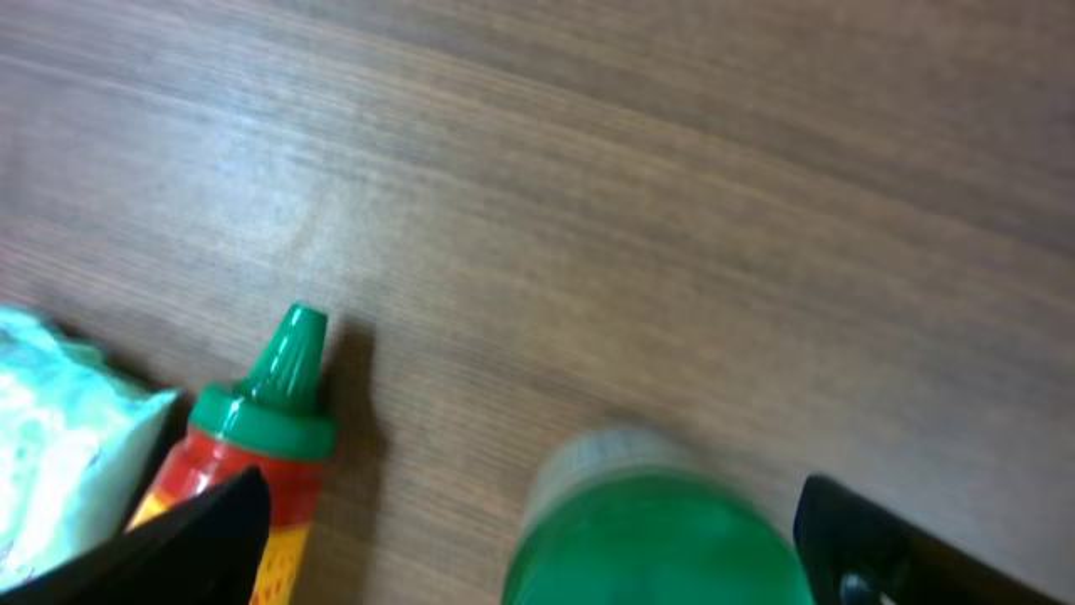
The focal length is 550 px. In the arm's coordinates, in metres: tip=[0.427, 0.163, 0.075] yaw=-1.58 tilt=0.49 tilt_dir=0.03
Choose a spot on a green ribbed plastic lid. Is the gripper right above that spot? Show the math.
Green ribbed plastic lid: at (259, 412)
Going straight down, the gripper lands at: (539, 420)
Offset right in the image ~ -0.079 m
Offset up in the image ~ 0.006 m
Image right, in the arm's axes = (cos(yaw), sin(yaw)) = (cos(-1.58), sin(-1.58)) = (-0.009, -1.000)
Image up, in the arm's axes = (-sin(yaw), cos(yaw)) = (1.000, -0.009)
Move = offset right * image right + offset up * image up = -0.079 * (-0.009, -1.000) + 0.006 * (1.000, -0.009) = (0.007, 0.079) m
Goal = tip + move = (0.427, 0.163) + (0.007, 0.079) = (0.434, 0.242) m
Distance to move = sqrt(0.007**2 + 0.079**2) = 0.079 m
Lined up (within 0.02 m)? 0.079 >= 0.02, so no
